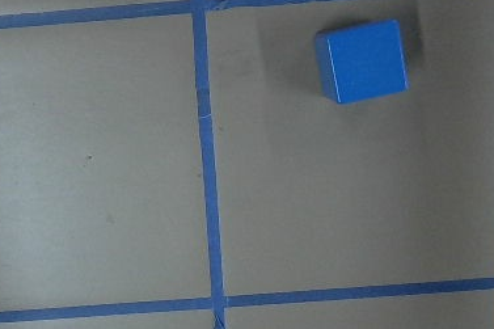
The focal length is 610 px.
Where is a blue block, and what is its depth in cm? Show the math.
Pixel: (361, 59)
Opposite edges: (355, 26), (368, 97)
Apparent size = √((368 - 355)² + (97 - 26)²) = 72 px
Real size ≈ 4.9 cm
Distance from the camera = focal length · real size / apparent size = 610 · 4.9 / 72 = 41.5 cm
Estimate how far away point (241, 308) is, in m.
0.506
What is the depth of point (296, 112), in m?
0.473
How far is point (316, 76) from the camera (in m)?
0.468
